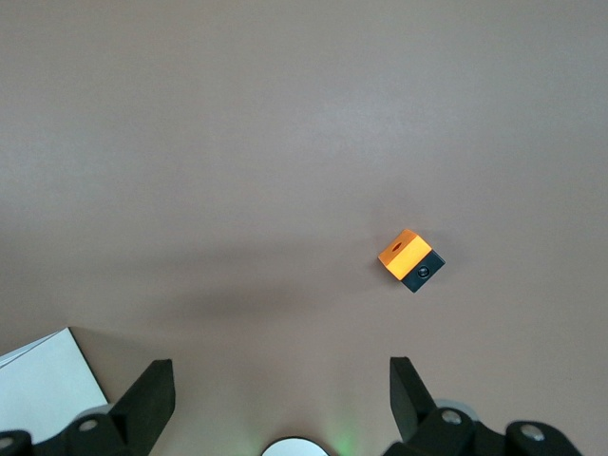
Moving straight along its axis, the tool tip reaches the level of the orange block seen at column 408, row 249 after 41 cm.
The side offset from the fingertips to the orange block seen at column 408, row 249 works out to 18 cm right.
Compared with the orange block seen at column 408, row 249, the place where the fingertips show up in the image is lower.
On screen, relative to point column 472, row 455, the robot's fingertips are higher.
